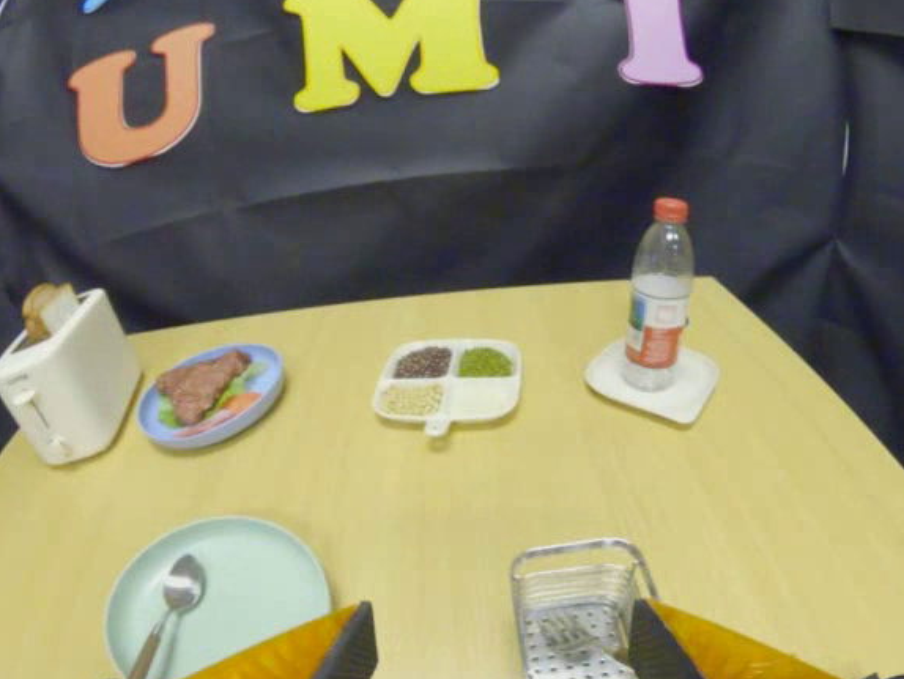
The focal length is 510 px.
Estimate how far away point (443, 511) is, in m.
0.421
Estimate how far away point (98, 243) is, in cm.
69.9
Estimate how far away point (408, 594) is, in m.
0.347
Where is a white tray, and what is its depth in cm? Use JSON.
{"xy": [476, 399], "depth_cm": 53.7}
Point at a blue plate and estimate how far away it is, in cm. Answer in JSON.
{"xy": [203, 434], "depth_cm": 47.6}
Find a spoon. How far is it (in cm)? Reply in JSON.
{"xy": [189, 575], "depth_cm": 33.5}
